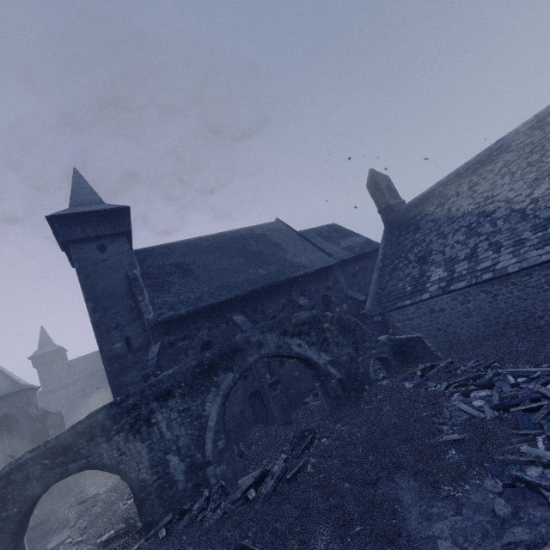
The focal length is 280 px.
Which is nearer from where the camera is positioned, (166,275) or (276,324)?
(276,324)

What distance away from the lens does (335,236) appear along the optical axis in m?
24.9

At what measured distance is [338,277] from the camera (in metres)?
20.2

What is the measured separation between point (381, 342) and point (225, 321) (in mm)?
8313

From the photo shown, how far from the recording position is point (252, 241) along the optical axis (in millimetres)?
21734

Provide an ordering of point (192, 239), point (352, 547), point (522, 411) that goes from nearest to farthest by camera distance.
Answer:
1. point (352, 547)
2. point (522, 411)
3. point (192, 239)

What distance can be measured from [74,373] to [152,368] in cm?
4228

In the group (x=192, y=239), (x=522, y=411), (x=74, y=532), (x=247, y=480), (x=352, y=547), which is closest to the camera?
(x=352, y=547)

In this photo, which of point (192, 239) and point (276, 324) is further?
point (192, 239)

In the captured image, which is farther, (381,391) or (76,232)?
(76,232)

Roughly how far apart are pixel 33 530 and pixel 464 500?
1862 centimetres

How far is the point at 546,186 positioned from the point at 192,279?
17.8 m

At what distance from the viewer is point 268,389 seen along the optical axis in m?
14.1

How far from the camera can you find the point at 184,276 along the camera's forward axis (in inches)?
677

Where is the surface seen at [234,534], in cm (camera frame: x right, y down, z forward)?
(-101, 645, 682)

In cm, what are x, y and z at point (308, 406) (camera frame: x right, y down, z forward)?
(180, 700, 1460)

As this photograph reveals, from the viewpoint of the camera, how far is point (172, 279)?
55.1 ft

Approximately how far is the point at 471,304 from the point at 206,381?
40.3 ft

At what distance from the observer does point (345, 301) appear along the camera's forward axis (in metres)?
19.7

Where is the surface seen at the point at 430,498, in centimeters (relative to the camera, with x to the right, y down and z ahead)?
(321, 459, 566)

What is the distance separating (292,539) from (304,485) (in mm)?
1510

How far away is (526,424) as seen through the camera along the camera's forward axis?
6.41 metres

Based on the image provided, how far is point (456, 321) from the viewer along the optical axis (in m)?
13.6
